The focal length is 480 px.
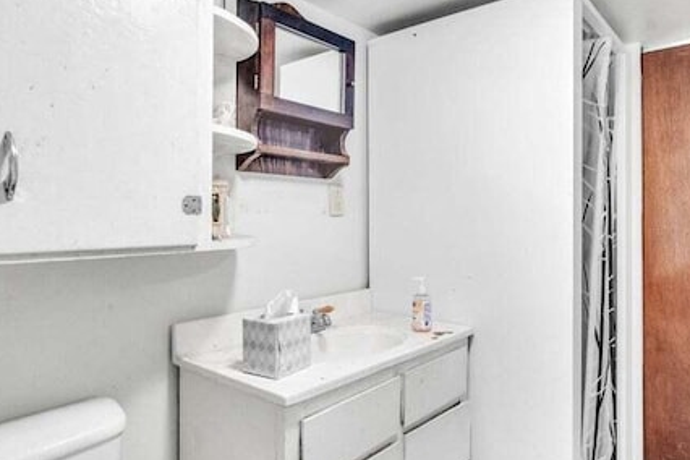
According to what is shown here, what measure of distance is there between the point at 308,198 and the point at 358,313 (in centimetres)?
53

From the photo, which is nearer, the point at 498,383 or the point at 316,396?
the point at 316,396

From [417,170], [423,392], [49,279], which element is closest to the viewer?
[49,279]

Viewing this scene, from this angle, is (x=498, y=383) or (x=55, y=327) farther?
(x=498, y=383)

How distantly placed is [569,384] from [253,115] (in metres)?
1.38

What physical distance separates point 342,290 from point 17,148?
1308mm

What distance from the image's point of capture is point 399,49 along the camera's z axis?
1.99 metres

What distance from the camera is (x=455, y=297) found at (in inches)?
72.0

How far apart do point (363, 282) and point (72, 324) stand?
111cm

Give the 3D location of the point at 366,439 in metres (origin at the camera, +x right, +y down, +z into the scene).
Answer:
(0.07, 0.60, 1.38)

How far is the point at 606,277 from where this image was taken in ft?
6.37

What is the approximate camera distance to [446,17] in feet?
6.06

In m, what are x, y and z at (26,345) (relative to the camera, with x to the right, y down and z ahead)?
(-0.77, 0.28, 1.29)

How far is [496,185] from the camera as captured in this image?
67.0 inches

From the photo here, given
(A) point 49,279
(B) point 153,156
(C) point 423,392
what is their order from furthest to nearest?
(C) point 423,392 → (A) point 49,279 → (B) point 153,156

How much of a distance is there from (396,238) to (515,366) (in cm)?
69

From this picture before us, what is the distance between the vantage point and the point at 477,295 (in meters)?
1.77

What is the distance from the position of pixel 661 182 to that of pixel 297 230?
170 cm

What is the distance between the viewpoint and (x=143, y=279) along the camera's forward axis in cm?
147

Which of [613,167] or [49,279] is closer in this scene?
[49,279]

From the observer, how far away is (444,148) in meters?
1.85

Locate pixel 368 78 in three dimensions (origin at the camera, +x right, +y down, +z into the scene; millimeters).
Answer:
(112, -661, 2109)

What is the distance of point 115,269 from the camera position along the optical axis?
142 centimetres
